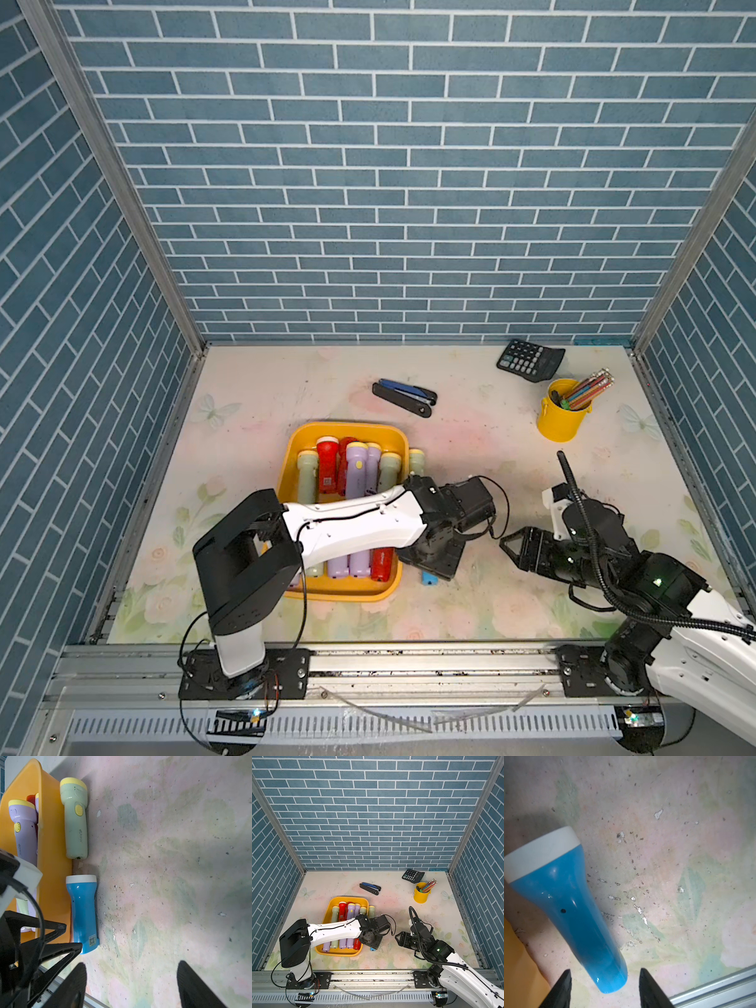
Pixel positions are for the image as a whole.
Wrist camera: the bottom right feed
**How far does the table at (692, 865) lie from the point of view of this shot?**
The table at (692, 865) sits 13.2 centimetres from the camera.

**How far does the blue flashlight at (567, 908) lie from the point of view of this shot?**
The blue flashlight at (567, 908) sits 7.5 centimetres from the camera.

**How far does point (528, 809) lie from the point of view of this shot?**
Point (528, 809) sits 9.1 centimetres from the camera.

**How far does point (532, 767) lie from the point of view of this shot?**
Point (532, 767) sits 8.6 centimetres from the camera.

**How far does point (601, 795) lie from the point of view of this shot?**
Point (601, 795) sits 10.1 centimetres from the camera.

